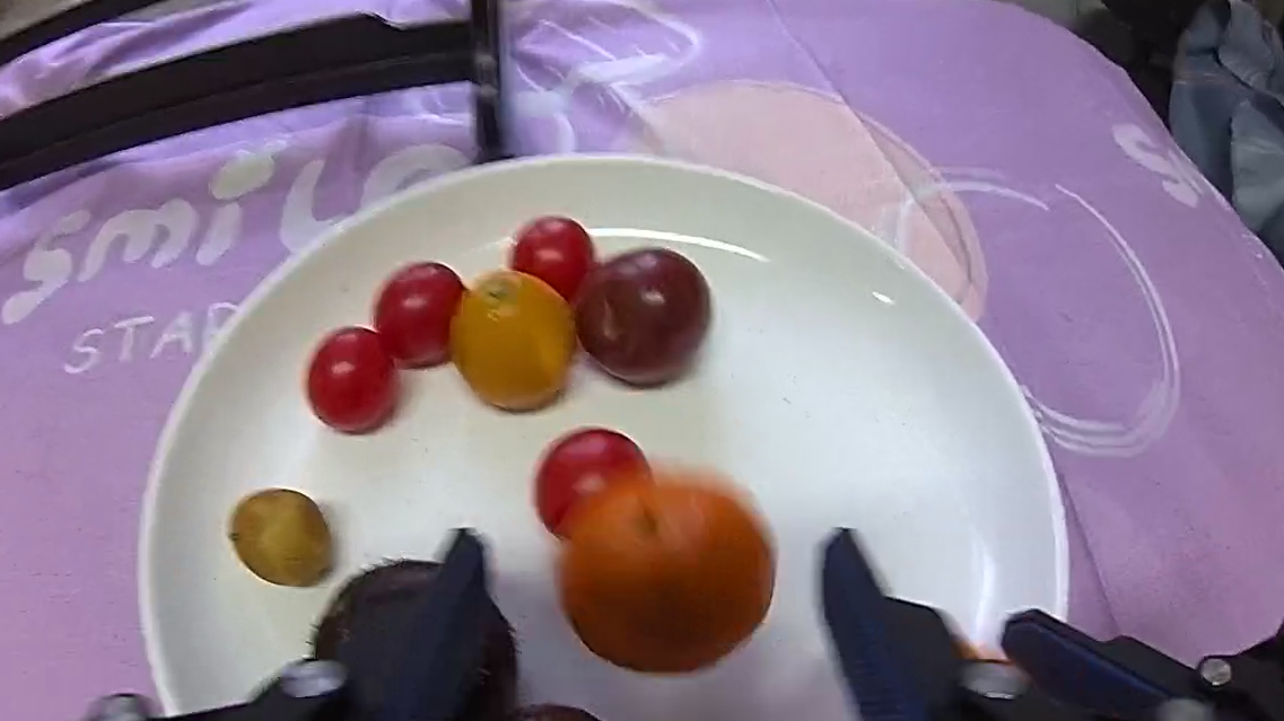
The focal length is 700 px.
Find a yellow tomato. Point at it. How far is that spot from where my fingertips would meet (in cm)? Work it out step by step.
Where the fingertips would meet: at (649, 553), depth ≈ 13.1 cm
Yellow tomato: at (512, 340), depth ≈ 18.9 cm
Ahead = object depth - fingertip depth = 18.9 - 13.1 = 5.8 cm
Right of the fingertips ≈ -3.8 cm
Down from the fingertips ≈ -4.4 cm
Distance = sqrt(ahead^2 + right^2 + down^2) = sqrt(5.8^2 + (-3.8)^2 + (-4.4)^2) = 8.2 cm
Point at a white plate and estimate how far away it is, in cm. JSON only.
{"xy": [888, 420], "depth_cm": 21.4}
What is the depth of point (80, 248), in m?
0.239
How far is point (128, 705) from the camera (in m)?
0.062
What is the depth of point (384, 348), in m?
0.199
